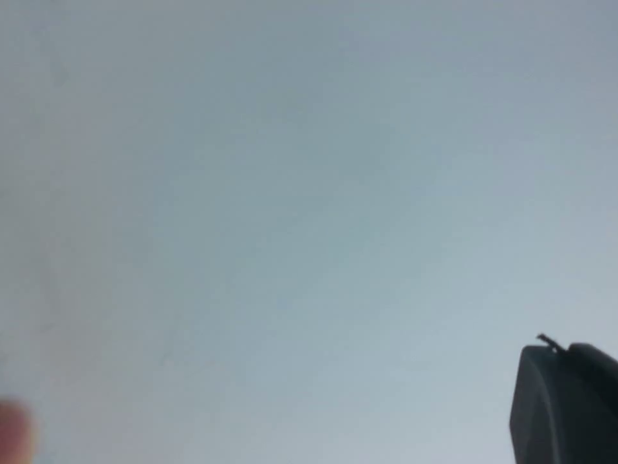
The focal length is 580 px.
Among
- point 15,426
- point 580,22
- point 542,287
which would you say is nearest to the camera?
point 15,426

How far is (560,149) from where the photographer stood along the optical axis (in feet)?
2.496

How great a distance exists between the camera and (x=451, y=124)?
763mm

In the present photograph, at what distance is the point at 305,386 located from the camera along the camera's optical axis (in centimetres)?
84.1

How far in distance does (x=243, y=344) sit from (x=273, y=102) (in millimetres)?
334

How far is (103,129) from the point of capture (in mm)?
739

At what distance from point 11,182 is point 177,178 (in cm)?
19.2

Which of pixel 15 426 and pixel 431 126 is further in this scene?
pixel 431 126

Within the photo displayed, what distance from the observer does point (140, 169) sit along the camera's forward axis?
75.4 centimetres

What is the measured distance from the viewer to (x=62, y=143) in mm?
728

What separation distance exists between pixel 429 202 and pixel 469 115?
0.128 metres

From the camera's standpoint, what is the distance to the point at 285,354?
2.718 feet

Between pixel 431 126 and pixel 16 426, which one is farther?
pixel 431 126

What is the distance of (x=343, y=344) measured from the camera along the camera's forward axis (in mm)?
846

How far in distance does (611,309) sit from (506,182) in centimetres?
24.2

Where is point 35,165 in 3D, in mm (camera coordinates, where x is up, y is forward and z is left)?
(81, 722, 331)

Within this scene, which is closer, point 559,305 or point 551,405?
point 551,405

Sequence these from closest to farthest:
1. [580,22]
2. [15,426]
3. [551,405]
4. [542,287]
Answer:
[551,405] < [15,426] < [580,22] < [542,287]

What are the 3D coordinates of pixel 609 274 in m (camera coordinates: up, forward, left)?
(-0.059, 0.796, -0.418)

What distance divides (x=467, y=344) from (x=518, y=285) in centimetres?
11.6

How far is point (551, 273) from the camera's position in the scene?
796mm

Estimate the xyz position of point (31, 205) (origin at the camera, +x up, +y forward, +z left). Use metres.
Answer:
(0.032, 0.726, 0.337)

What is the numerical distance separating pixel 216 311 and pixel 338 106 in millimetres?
322
